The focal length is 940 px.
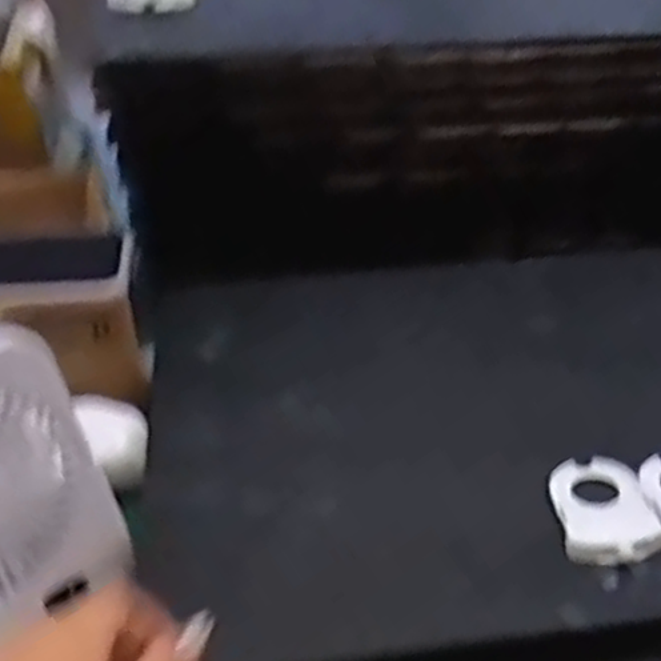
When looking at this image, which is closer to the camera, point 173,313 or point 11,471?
point 11,471

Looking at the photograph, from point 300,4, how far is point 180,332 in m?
0.274

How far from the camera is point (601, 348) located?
0.601m

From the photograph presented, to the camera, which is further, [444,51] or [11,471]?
[444,51]

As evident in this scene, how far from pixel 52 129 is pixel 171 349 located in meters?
0.366

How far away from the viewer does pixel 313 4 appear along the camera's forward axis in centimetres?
79.2

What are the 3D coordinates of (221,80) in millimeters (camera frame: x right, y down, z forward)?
(-71, -168, 729)

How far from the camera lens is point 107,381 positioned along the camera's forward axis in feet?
2.089

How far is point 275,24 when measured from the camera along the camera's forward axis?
29.74 inches

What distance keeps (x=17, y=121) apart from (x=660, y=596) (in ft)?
2.234

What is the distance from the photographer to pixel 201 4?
30.81 inches

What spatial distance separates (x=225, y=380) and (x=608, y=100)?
341mm

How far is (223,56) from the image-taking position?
72.1 centimetres

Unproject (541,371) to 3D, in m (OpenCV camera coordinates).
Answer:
(0.136, 0.026, 0.602)

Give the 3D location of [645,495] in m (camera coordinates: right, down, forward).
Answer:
(0.183, 0.095, 0.524)

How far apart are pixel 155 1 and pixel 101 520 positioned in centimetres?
40.0

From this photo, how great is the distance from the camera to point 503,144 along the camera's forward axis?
0.712 meters

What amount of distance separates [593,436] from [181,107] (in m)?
0.379

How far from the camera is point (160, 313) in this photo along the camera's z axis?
0.749 metres

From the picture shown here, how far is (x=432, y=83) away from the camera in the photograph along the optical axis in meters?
0.699
